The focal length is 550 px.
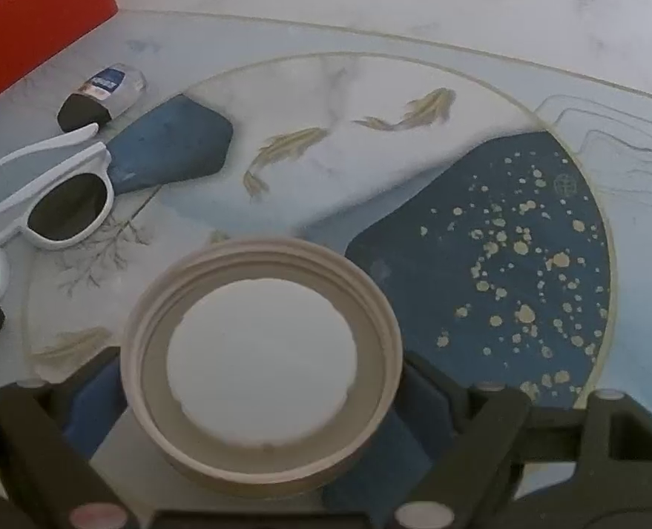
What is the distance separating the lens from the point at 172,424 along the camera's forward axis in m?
0.121

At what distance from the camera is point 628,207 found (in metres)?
0.207

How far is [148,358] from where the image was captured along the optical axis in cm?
12.9

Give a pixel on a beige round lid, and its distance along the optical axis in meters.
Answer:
(261, 377), 0.130 meters

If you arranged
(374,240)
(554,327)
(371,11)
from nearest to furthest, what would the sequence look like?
(554,327) → (374,240) → (371,11)

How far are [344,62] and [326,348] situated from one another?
19.7cm

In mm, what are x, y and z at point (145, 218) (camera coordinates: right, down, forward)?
(-79, -20, 231)

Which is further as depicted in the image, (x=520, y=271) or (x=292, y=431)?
(x=520, y=271)

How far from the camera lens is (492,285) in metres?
0.194

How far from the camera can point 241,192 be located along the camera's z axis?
9.22 inches

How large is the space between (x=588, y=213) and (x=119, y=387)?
7.30 inches

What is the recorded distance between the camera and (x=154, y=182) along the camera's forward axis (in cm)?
24.3

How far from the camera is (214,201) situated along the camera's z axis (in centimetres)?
23.2

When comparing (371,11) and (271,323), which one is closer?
(271,323)

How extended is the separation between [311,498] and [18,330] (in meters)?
0.138

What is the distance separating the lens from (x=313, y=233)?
0.709ft

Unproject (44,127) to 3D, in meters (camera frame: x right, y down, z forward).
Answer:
(-0.163, -0.079, 0.284)

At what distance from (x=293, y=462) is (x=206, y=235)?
0.125 meters
